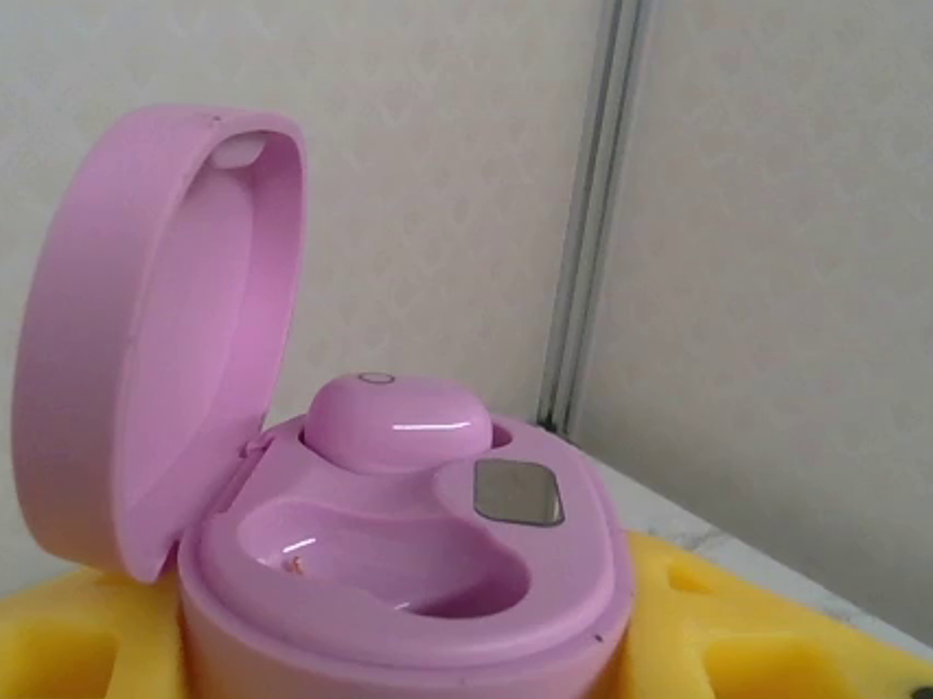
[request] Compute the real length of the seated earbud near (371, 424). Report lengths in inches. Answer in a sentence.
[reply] End to end, the seated earbud near (371, 424) spans about 0.8 inches.
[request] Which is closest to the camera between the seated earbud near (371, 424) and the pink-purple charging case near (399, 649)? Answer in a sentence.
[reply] Of the seated earbud near (371, 424) and the pink-purple charging case near (399, 649), the lower depth value goes to the pink-purple charging case.
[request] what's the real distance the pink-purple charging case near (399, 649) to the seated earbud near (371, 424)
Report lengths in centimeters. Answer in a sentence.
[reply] The straight-line distance between the pink-purple charging case near (399, 649) and the seated earbud near (371, 424) is 3.4 centimeters.
